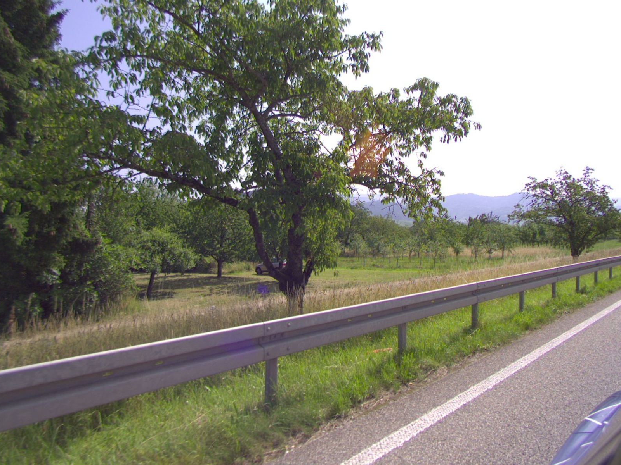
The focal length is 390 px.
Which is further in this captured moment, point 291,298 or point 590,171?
point 590,171

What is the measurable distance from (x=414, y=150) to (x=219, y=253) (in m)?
18.6

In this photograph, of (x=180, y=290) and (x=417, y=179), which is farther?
(x=180, y=290)

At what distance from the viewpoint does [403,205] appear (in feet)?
34.6

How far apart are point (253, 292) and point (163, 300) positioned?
15.6 feet

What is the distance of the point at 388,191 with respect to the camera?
10959mm

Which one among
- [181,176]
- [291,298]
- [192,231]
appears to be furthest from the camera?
[192,231]

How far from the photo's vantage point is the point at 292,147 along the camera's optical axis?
7.10 meters

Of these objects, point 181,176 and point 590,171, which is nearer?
point 181,176

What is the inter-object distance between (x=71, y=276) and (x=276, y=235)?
35.3ft

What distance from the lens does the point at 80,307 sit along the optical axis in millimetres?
14529

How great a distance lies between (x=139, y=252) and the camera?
64.8 ft

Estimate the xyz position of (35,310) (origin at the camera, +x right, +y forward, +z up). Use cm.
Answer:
(-981, 1319, -267)

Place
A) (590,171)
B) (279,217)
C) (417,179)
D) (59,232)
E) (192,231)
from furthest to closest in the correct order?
(590,171)
(192,231)
(59,232)
(417,179)
(279,217)

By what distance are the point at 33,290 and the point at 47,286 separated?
0.50 m

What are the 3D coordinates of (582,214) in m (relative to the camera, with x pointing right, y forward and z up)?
(17.12, 25.43, 1.14)

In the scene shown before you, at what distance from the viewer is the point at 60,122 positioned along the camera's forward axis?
571cm

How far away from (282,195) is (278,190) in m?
0.22

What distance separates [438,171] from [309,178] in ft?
12.0

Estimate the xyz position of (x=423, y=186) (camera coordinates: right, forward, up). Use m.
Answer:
(2.72, 9.52, 1.09)

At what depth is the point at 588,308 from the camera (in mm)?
7854

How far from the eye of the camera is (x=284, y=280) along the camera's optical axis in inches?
373

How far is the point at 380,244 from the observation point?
59155 mm
